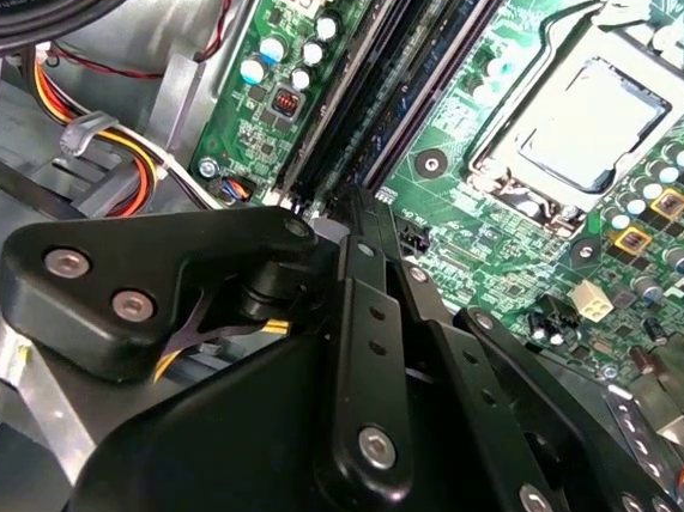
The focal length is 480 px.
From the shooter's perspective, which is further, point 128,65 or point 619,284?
point 619,284

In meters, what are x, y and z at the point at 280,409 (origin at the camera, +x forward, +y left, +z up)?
(0.072, 0.009, -0.023)

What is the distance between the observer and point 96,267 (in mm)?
75

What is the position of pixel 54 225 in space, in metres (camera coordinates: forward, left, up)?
(0.078, 0.049, 0.005)

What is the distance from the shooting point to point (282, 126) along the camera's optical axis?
172mm

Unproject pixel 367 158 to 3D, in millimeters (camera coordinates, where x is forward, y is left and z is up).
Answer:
(173, -9, 36)

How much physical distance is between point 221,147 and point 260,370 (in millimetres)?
123

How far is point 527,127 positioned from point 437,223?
0.161 ft

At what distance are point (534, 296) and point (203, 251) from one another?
16.3 centimetres

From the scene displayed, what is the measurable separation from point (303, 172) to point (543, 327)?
12.4 cm

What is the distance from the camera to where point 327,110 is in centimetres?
15.1

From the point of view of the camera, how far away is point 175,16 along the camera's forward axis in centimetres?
16.8

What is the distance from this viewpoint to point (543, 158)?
170mm

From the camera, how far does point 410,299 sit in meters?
0.118

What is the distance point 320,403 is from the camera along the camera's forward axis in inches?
2.95

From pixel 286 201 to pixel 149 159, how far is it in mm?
50

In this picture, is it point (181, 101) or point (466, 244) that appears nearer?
point (181, 101)

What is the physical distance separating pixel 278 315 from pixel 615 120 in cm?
13.3

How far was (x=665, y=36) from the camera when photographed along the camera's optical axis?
0.490 feet

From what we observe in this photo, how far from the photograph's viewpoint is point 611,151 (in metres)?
0.168

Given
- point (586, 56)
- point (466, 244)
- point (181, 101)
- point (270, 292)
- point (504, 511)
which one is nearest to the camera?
point (504, 511)

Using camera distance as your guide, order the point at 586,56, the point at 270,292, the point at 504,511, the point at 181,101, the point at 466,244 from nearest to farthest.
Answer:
the point at 504,511 → the point at 270,292 → the point at 586,56 → the point at 181,101 → the point at 466,244

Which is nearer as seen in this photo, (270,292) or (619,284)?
(270,292)
